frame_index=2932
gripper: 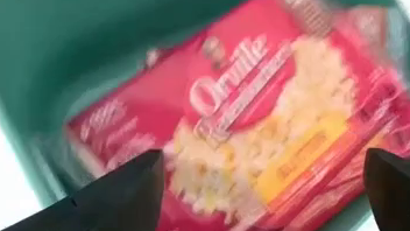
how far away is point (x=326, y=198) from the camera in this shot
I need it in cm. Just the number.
20.6

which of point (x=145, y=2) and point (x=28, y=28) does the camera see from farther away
point (x=145, y=2)

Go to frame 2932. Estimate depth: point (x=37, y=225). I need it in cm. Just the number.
6.7

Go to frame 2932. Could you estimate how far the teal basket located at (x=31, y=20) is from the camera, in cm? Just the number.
16.0

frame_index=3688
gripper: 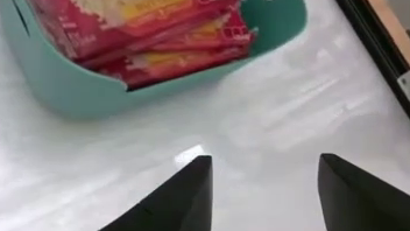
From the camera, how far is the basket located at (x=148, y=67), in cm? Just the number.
33.2

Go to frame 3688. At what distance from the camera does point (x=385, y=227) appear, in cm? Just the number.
6.5

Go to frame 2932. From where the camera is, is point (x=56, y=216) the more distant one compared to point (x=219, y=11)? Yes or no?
no

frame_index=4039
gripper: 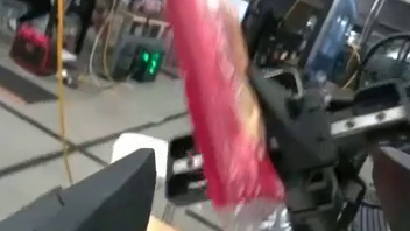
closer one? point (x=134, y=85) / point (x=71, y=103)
point (x=71, y=103)

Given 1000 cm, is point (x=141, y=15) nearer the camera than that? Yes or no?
yes

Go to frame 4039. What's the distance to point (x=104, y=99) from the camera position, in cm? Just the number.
391.3

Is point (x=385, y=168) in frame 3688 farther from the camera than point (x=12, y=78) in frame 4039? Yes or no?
no

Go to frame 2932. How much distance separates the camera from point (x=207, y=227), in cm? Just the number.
18.8

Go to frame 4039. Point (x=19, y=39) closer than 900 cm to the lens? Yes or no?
yes

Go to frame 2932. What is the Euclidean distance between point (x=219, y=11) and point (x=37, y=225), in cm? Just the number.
25.0

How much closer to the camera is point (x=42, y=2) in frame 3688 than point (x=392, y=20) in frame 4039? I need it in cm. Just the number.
376.7

